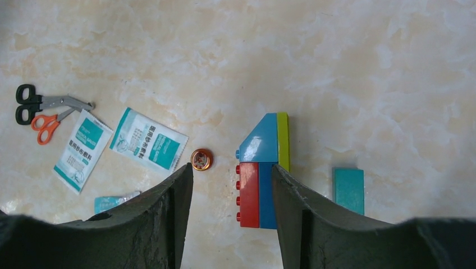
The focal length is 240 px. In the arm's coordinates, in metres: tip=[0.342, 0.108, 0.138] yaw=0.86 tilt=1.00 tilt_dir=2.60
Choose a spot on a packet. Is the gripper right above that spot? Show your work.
Packet: at (91, 134)
Where the gripper would land: (256, 167)
Error right in the image ≈ -0.232 m
Error up in the image ≈ 0.040 m
Image right, in the arm's axes = (cos(yaw), sin(yaw)) = (cos(0.86), sin(0.86)) = (0.652, 0.758)
Image up, in the arm's axes = (-sin(yaw), cos(yaw)) = (-0.758, 0.652)
Move = error right · image right + error up · image up = -0.232 · (0.652, 0.758) + 0.040 · (-0.758, 0.652) = (-0.182, -0.150) m
New position = tip + move = (0.342, 0.108) + (-0.182, -0.150) = (0.160, -0.042) m
Length of the move = √((-0.182)² + (-0.150)²) = 0.236 m
Lined up (within 0.02 m)? 0.236 ≥ 0.02, so no
